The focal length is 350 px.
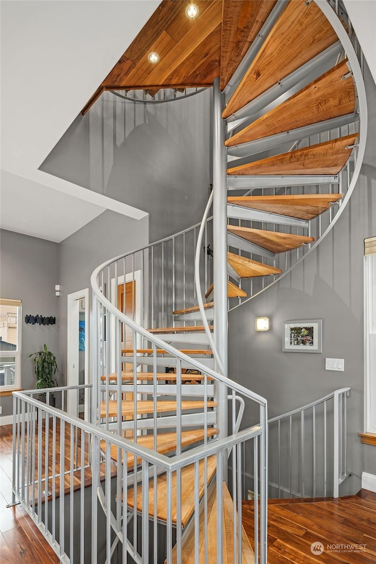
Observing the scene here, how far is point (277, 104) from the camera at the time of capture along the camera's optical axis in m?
2.67

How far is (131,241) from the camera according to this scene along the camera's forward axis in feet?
14.3

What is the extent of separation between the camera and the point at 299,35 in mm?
2115

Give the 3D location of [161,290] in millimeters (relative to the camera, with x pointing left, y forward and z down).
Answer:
(315, 4168, 100)

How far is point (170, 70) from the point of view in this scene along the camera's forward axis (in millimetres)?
3059

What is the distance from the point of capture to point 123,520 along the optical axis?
1.57 m

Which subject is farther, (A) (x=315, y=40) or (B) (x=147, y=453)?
(A) (x=315, y=40)

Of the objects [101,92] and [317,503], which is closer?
[317,503]

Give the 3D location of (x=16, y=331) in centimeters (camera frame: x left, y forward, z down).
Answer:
(269, 556, 78)

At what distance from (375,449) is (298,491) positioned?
96cm

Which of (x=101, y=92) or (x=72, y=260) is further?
(x=72, y=260)

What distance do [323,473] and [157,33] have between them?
4.12 meters

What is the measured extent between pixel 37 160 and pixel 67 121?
0.62 metres

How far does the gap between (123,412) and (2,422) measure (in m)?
3.72

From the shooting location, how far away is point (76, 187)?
11.8 feet

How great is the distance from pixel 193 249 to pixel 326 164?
2040 mm

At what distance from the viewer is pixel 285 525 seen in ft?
7.89

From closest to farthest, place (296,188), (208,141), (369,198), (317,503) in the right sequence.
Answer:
(317,503)
(369,198)
(296,188)
(208,141)

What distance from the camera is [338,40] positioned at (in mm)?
2170

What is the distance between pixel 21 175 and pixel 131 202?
1.15 meters

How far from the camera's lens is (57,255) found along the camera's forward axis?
616cm

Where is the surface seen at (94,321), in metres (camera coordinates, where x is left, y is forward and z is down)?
(0.65, 2.45, 0.27)

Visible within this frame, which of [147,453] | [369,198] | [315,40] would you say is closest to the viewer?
[147,453]
